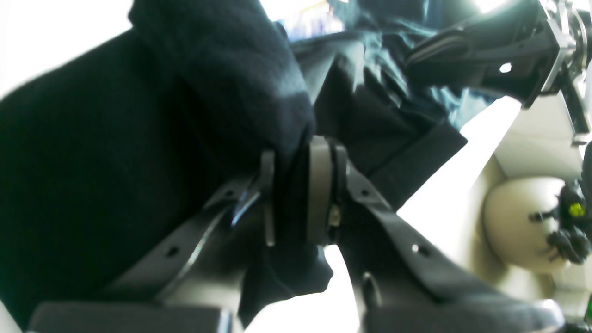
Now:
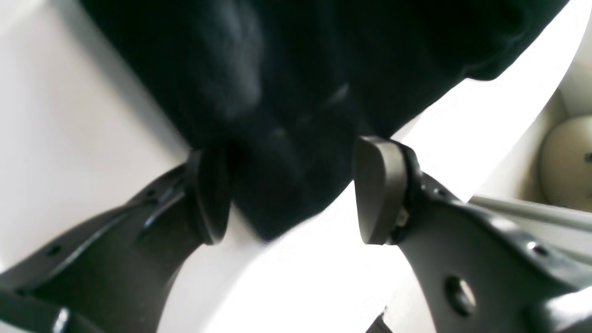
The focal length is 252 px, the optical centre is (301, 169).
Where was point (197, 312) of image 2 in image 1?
out of view
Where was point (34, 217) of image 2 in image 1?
out of view
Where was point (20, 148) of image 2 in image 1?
out of view
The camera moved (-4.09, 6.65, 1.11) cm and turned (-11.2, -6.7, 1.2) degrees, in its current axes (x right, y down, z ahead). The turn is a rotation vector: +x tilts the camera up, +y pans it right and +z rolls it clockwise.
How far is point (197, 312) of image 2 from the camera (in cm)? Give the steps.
Match in image 1: out of view, so can't triangulate
Depth by eye ≈ 14.6 cm
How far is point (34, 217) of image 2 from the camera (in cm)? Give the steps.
Match in image 1: out of view, so can't triangulate
Depth by eye ≈ 12.0 cm
